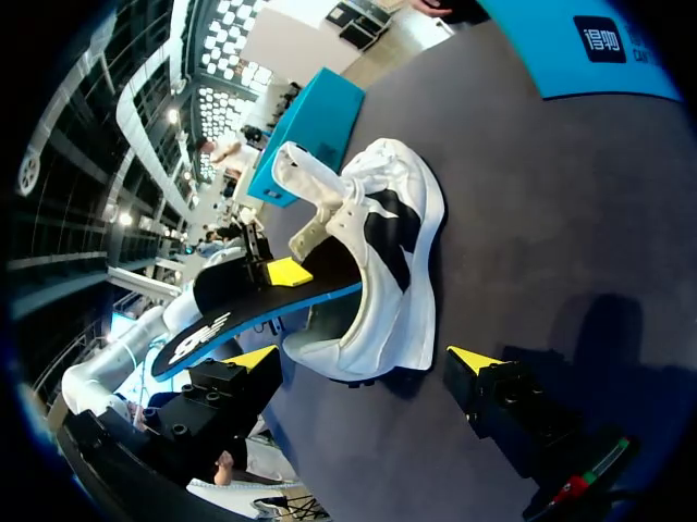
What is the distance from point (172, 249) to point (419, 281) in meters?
8.436

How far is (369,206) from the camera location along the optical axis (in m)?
0.198

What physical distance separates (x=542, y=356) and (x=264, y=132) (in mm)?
7380

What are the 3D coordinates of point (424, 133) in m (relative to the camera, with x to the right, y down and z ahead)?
(0.087, -0.195, 0.283)

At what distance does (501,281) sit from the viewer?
16.7 cm

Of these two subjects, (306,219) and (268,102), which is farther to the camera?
(268,102)

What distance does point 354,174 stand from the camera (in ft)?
0.707

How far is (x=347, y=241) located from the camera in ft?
0.562

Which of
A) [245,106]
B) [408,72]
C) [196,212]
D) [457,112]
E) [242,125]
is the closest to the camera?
[457,112]

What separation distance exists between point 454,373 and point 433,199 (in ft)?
0.590

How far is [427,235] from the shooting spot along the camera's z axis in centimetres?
22.0

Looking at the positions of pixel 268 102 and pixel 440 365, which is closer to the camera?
pixel 440 365

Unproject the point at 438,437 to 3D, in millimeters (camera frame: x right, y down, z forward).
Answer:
(70, 161, 164)

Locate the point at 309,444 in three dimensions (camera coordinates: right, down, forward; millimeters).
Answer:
(-96, 314, 309)

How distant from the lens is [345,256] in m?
0.217

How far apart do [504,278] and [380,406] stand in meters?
0.189

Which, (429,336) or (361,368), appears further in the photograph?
(429,336)

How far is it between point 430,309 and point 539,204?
0.139 metres

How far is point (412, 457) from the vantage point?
17.4 centimetres

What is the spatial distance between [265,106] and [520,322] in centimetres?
777.6

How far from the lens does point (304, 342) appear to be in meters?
0.167

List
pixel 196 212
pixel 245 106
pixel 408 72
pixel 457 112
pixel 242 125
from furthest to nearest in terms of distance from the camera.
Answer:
pixel 196 212, pixel 242 125, pixel 245 106, pixel 408 72, pixel 457 112

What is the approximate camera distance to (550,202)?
5.53 inches
